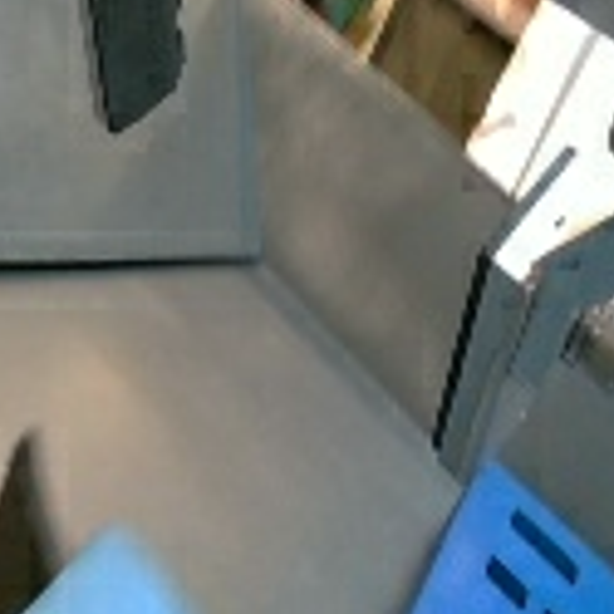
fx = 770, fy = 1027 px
(1) Need depth of the spot at pixel <144, 223> from the camera. Report lengths in millimeters. Roughly is fine. Just the number.
Solution: 532
(2) Find the depth of the spot at pixel <7, 415>. Report lengths in millimeters. Roughly is fine. Just the number.
Solution: 341
(3) distance from the spot at pixel <144, 277> to the spot at pixel <7, 415>, in millimeters? Roughly is fine. Just the number.
Solution: 188
(4) Say which is more distant from the camera: the spot at pixel <356, 223> or the spot at pixel <144, 277>.
Solution: spot at pixel <356, 223>
(5) What's the z-distance of the spot at pixel <292, 375> from the camera, in millimeters? Roughly is fine. Just the number.
Solution: 542
